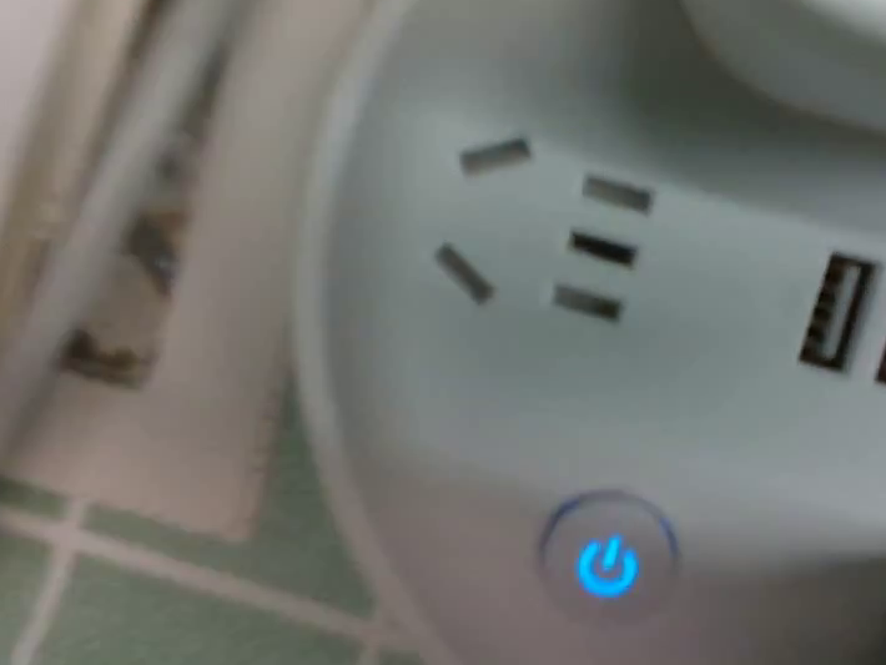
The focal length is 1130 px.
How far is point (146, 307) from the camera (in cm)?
15.6
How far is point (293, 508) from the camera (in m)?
0.164
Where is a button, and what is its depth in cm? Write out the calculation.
Location: (612, 552)
Edges: (540, 555), (678, 555)
Apparent size = 678 − 540 = 138 px
Real size ≈ 1.6 cm
Depth = focal length × real size / apparent size = 1130 × 1.6 / 138 = 13.1 cm
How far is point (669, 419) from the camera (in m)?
0.129
